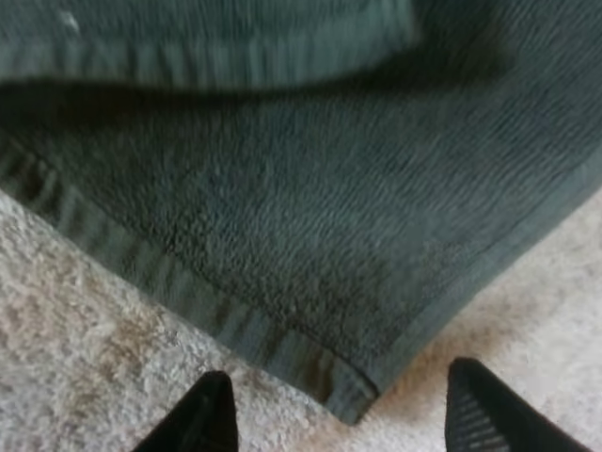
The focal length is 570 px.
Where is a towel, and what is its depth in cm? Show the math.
Position in the image: (283, 217)
Edge pixels: (33, 211), (571, 211)
Size in pixels = 571 - 33 = 538 px
Physical size ≈ 14.8 cm
Depth = focal length × physical size / size in pixels = 570 × 14.8 / 538 = 15.7 cm
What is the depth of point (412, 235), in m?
0.16
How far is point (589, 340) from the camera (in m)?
0.17
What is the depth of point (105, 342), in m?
0.16
